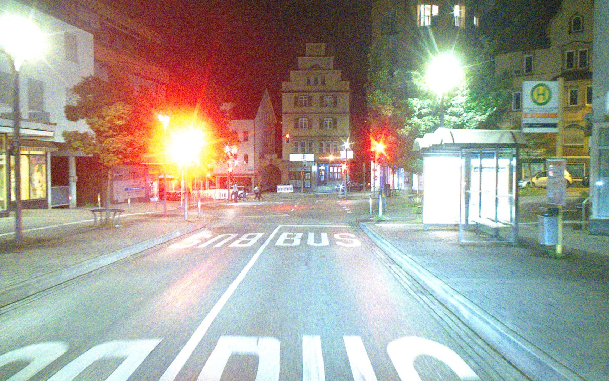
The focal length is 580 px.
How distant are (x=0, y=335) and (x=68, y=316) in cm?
91

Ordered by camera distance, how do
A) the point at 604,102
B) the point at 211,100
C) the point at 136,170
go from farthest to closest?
the point at 211,100, the point at 136,170, the point at 604,102

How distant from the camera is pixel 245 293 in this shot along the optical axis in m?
8.12

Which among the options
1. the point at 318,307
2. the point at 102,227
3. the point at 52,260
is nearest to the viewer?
the point at 318,307

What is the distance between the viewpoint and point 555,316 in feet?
19.8

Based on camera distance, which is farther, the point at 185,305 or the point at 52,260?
the point at 52,260

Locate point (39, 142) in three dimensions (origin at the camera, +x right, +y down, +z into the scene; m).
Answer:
(-13.62, -2.34, 29.98)

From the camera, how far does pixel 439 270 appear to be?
30.4 feet

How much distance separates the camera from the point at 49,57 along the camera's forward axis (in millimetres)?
30656

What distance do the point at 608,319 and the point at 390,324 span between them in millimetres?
2271

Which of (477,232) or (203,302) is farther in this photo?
(477,232)

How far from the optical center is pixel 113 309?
727 cm

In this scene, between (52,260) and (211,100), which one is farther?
(211,100)

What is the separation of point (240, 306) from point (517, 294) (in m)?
3.49

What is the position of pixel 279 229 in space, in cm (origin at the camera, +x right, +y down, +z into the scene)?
(-86, 128, 1981)

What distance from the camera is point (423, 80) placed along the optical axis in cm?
2041

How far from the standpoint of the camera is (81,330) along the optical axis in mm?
6258

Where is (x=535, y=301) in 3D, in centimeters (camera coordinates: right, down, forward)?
(276, 126, 678)

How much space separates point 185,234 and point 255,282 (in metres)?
10.3

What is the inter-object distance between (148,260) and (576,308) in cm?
878

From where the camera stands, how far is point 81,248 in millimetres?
13534

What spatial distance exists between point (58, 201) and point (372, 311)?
30968mm

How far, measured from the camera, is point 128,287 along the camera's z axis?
902 centimetres
